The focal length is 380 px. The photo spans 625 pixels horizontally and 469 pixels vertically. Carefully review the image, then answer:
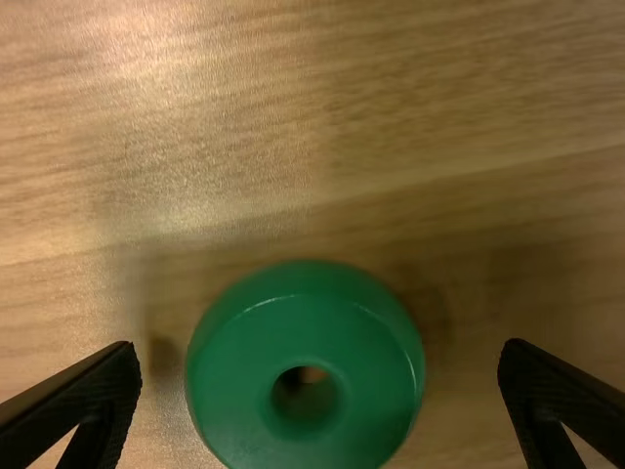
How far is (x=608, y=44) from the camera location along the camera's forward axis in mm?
92

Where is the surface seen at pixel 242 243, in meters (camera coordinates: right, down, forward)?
(-0.019, 0.003, 0.098)

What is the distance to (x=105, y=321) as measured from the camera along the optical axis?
0.10 meters

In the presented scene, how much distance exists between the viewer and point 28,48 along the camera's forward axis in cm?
8.8

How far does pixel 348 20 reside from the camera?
0.292ft

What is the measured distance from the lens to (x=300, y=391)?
95 millimetres

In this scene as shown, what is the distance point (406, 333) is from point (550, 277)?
4.7cm

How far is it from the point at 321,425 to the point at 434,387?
0.124 ft

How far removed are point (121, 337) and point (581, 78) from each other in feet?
0.44

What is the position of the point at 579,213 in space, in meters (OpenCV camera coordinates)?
(0.069, -0.005, 0.099)

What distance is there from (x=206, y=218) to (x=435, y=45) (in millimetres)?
70

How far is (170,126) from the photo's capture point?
3.64 inches

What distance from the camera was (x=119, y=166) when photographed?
94mm

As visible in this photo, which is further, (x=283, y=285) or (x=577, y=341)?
(x=577, y=341)

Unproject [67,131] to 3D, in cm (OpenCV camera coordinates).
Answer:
(-6.0, -2.5, 9.2)

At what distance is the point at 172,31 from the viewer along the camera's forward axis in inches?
3.48

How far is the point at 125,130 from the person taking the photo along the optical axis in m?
0.09

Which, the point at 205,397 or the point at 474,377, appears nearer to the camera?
the point at 205,397

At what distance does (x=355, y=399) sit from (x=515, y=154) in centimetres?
7.1

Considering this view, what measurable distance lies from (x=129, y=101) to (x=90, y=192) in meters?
0.03
